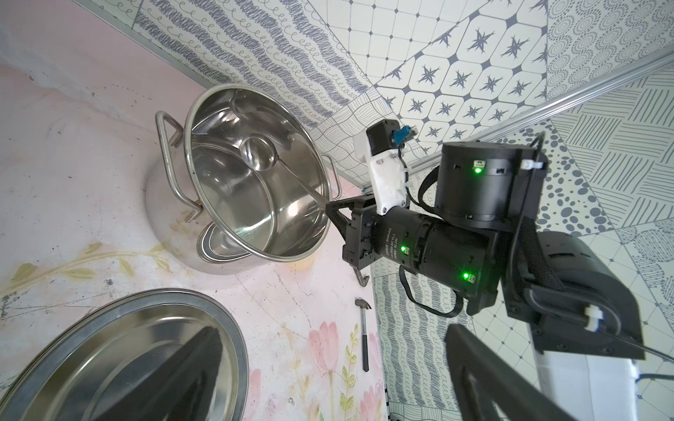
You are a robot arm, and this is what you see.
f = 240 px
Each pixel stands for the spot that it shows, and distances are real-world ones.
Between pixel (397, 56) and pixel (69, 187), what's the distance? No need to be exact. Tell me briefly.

Pixel (397, 56) and pixel (69, 187) sit about 61 cm from each other.

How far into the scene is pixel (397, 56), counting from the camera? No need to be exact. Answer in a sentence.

In this image, the depth of pixel (397, 56) is roughly 53 cm.

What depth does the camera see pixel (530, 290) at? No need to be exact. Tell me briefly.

The distance between the lens and pixel (530, 290) is 17 cm.

